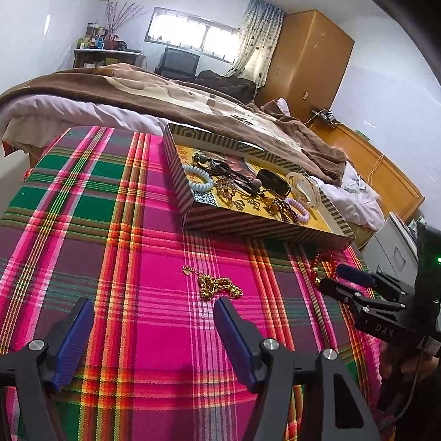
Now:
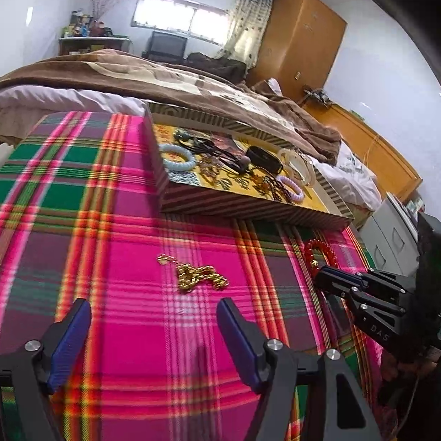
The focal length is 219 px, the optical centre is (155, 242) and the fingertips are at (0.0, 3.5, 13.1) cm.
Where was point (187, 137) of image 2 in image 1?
[205, 159]
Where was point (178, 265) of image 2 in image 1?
[200, 276]
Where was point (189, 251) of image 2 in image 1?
[209, 264]
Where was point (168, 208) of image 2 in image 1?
[191, 225]
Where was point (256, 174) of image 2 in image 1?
[266, 196]
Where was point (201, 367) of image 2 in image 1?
[221, 365]
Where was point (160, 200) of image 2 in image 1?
[183, 217]
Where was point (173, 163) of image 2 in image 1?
[193, 184]
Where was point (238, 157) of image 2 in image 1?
[251, 180]
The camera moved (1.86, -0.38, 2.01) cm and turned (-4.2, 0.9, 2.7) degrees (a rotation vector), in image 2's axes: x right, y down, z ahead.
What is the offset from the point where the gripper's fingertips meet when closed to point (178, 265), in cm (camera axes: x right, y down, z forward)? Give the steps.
In image 1: (200, 276)
Lens distortion: small
With the camera's turn undone = (200, 276) rotated by (4.2, -0.9, -2.7) degrees = (197, 258)
Disparity in x = 197 - 178 = 19 px
Pixels from centre = 197 - 155 = 42 px
Depth = (focal length × move right - pixels from centre × move ahead) / disparity = (219 × 1.86 - 42 × 2.01) / 19 = (407.34 - 84.42) / 19 = 322.92 / 19 = 17.0 cm
Right of the camera = (x - centre x) × depth / focal length = (178 - 155) × 17.0 / 219 = 1.8 cm
Down from the camera = (y - centre y) × depth / focal length = (265 - 242) × 17.0 / 219 = 1.8 cm
Offset = (right, down, depth) - fingertips = (1.8, 1.8, 17.0) - (0.0, 3.5, 13.1) = (1.8, -1.7, 3.9) cm
Between the fingers? no
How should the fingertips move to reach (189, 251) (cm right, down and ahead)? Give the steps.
In image 1: (209, 264)
Lens distortion: small
With the camera's turn undone = (209, 264) rotated by (4.2, -0.9, -2.7) degrees = (206, 245)
Disparity in x = 206 - 189 = 17 px
Pixels from centre = 206 - 155 = 51 px
Depth = (focal length × move right - pixels from centre × move ahead) / disparity = (219 × 1.86 - 51 × 2.01) / 17 = (407.34 - 102.51) / 17 = 304.83 / 17 = 17.9 cm
Right of the camera = (x - centre x) × depth / focal length = (189 - 155) × 17.9 / 219 = 2.8 cm
Down from the camera = (y - centre y) × depth / focal length = (251 - 242) × 17.9 / 219 = 0.7 cm
Offset = (right, down, depth) - fingertips = (2.8, 0.7, 17.9) - (0.0, 3.5, 13.1) = (2.8, -2.8, 4.8) cm
Between the fingers? no
